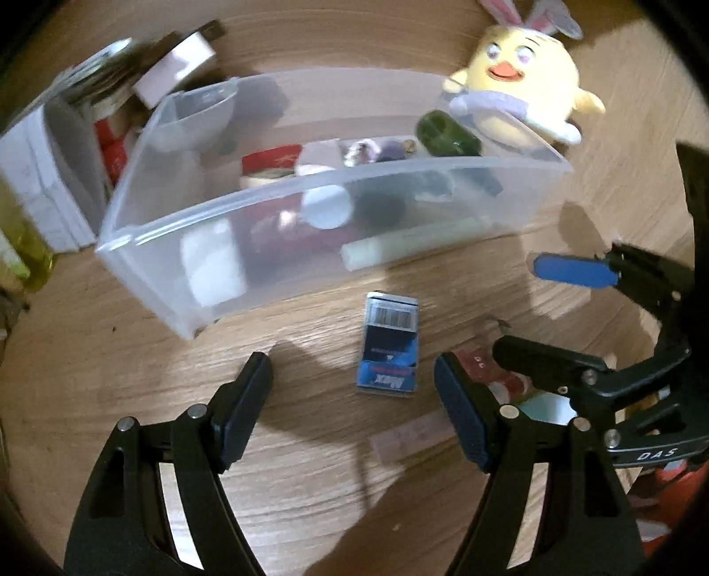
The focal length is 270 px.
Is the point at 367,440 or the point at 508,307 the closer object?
the point at 367,440

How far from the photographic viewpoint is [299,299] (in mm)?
143

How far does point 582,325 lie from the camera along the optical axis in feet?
0.490

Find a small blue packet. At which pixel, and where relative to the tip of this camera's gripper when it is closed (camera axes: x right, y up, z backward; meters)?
(390, 350), offset (0.017, 0.005, 0.006)

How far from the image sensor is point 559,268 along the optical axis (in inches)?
5.38

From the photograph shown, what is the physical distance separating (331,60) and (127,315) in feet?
1.057

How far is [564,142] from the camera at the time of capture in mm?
200

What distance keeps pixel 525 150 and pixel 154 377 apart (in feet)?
0.942

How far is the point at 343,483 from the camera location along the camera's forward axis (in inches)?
3.77

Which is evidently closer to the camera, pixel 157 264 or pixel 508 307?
pixel 157 264

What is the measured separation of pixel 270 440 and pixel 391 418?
0.184ft

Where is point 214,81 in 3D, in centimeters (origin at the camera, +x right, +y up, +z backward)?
(-13.5, 19.9, -18.2)

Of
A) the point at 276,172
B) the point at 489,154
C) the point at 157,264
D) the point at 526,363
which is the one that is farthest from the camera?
the point at 489,154

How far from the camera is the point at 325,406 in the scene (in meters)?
0.114

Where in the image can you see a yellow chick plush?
[523, 84]

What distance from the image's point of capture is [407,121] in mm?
235

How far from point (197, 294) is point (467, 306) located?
14.1 centimetres

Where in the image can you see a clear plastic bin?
(247, 248)

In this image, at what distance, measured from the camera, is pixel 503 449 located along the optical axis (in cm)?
5.6

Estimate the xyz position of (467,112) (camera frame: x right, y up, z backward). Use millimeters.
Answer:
(105, 160, -199)
